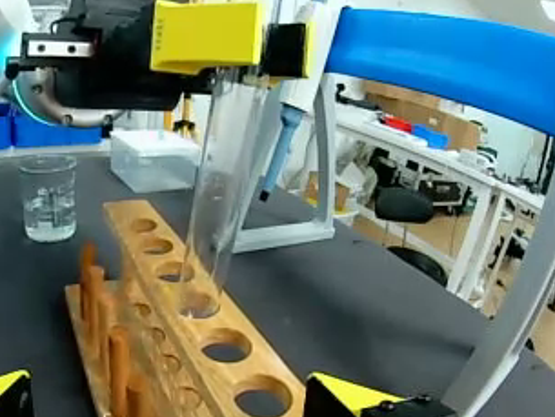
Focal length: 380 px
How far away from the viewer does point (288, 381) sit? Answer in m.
Estimated at 0.137 m.

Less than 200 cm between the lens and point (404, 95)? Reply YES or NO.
NO

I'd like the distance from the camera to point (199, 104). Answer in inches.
97.7 in.

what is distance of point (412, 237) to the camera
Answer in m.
Approximately 2.521 m.

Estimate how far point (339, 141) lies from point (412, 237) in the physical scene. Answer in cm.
The distance is about 118.8 cm.

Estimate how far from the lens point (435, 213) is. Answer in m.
Close to 3.521 m.

